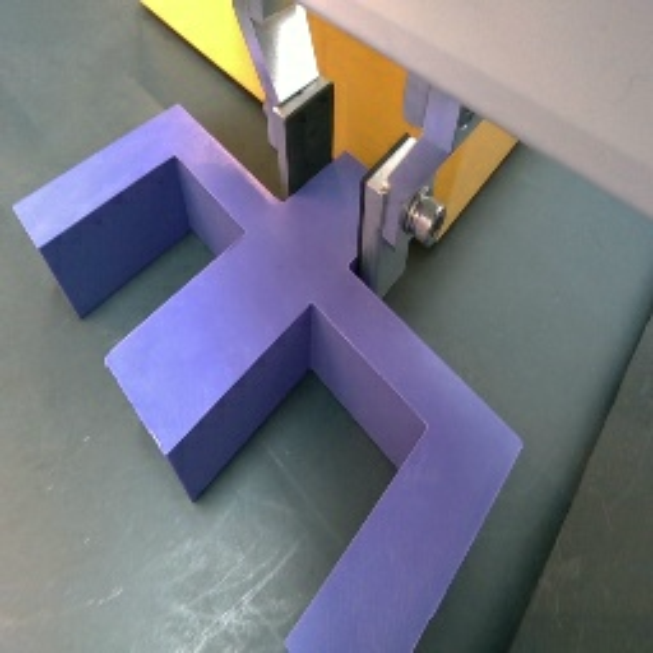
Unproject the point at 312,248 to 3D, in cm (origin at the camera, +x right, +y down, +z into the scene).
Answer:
(-0.2, -2.1, 14.2)

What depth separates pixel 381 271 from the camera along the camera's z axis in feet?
0.467

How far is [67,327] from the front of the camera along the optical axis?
5.89 inches

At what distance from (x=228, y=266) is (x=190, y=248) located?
0.049 meters

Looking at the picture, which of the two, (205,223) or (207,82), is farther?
(207,82)

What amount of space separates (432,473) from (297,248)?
2.84 inches

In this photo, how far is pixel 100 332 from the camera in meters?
0.149

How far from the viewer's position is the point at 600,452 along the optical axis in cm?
12.3

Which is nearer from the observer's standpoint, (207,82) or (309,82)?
(309,82)

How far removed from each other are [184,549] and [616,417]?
0.459 ft

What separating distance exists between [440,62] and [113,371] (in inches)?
4.17

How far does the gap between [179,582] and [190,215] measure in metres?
0.114

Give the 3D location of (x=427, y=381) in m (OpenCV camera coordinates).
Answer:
(0.032, 0.013, 0.120)

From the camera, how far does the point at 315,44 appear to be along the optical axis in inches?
6.48

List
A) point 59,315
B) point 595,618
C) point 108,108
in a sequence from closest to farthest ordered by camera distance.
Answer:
point 595,618 < point 59,315 < point 108,108

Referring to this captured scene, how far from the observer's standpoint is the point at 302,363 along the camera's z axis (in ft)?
0.473

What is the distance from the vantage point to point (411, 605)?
3.68 inches

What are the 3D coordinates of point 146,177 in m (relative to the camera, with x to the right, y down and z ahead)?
(-0.069, -0.044, 0.157)

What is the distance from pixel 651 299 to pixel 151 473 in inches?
7.93

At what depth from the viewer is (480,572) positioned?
0.118 m

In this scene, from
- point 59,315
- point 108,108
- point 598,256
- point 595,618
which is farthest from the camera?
point 108,108

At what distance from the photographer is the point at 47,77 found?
0.219 meters

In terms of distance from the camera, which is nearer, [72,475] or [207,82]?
[72,475]
